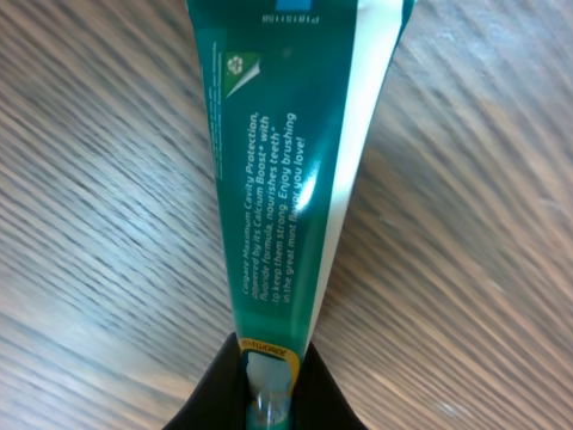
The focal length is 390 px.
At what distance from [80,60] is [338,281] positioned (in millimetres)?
71

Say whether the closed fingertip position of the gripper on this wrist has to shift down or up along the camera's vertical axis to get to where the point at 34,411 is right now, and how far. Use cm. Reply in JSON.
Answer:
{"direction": "down", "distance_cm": 3.1}

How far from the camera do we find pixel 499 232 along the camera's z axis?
85 mm

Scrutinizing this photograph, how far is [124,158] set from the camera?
0.078 meters

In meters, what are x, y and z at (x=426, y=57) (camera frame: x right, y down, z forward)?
(0.024, -0.027, 0.068)

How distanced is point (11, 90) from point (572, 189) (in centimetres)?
11.2

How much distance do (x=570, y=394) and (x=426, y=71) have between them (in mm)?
101

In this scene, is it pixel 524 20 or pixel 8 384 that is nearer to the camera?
pixel 524 20

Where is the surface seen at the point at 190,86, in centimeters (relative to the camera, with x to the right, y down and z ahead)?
(-1.8, -2.4, 7.1)

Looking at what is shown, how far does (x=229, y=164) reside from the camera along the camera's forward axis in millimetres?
65

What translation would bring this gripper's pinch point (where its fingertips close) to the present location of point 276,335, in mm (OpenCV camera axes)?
(4, -12, -23)

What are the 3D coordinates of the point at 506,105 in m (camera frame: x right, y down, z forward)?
(0.040, -0.020, 0.072)

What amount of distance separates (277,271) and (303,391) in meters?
0.021

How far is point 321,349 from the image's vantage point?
10.4cm

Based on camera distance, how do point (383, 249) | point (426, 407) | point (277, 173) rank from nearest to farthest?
point (277, 173) < point (383, 249) < point (426, 407)

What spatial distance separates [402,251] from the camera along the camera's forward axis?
0.288 feet

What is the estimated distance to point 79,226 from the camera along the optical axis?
86 millimetres

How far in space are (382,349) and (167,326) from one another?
5.7 cm

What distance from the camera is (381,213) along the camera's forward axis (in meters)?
0.083

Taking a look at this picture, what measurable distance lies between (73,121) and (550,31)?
87mm

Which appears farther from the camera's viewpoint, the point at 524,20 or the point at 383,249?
the point at 383,249

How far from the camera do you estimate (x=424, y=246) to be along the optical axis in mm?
87

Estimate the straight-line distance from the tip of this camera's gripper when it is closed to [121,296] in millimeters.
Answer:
39

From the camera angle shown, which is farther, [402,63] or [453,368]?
[453,368]

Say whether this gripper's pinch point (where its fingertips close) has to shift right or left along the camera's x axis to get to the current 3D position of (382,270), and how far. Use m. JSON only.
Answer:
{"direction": "right", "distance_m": 0.028}

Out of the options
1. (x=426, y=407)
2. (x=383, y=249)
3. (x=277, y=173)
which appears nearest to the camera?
(x=277, y=173)

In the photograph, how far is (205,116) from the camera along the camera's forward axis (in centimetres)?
7.4
